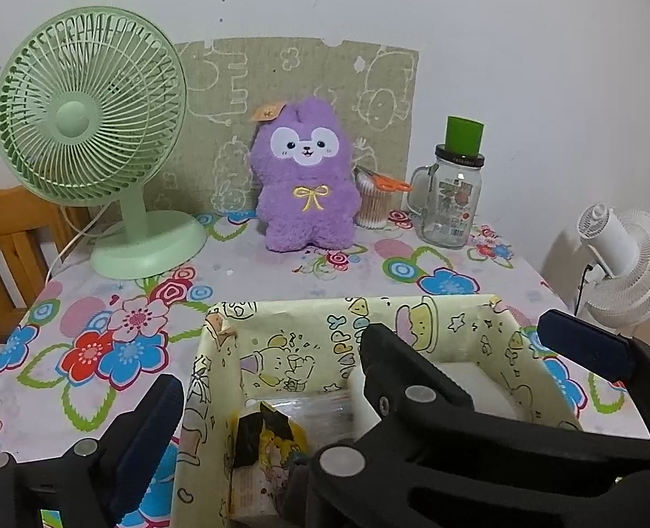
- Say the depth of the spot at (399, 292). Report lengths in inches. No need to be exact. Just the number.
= 15
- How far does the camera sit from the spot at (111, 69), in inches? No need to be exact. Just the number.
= 9
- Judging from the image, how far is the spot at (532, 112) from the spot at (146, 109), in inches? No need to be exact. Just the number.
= 25
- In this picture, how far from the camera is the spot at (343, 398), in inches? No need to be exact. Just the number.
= 9
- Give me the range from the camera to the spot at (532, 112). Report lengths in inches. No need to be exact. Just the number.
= 21
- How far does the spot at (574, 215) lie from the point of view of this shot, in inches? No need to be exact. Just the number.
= 26
